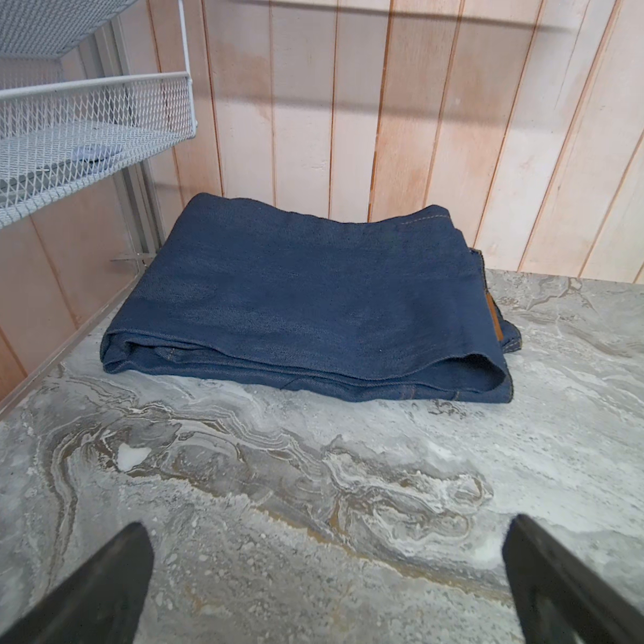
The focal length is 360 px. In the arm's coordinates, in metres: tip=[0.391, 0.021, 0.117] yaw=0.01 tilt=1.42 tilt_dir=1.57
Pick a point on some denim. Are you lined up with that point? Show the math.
Denim: at (285, 300)
Spot straight below the gripper: below the image
Gap right in the image: about -0.031 m
Gap up in the image: about 0.236 m
Image right, in the arm's axes = (cos(yaw), sin(yaw)) = (cos(0.01), sin(0.01)) = (1.000, 0.010)
Image up, in the arm's axes = (-sin(yaw), cos(yaw)) = (-0.010, 1.000)
Move = gap right * image right + gap up * image up = -0.031 * (1.000, 0.010) + 0.236 * (-0.010, 1.000) = (-0.033, 0.236) m
New position = tip + move = (0.391, 0.021) + (-0.033, 0.236) = (0.358, 0.257) m
Length of the move = sqrt((-0.033)^2 + 0.236^2) = 0.238 m
Lined up (within 0.02 m)? 0.238 >= 0.02, so no
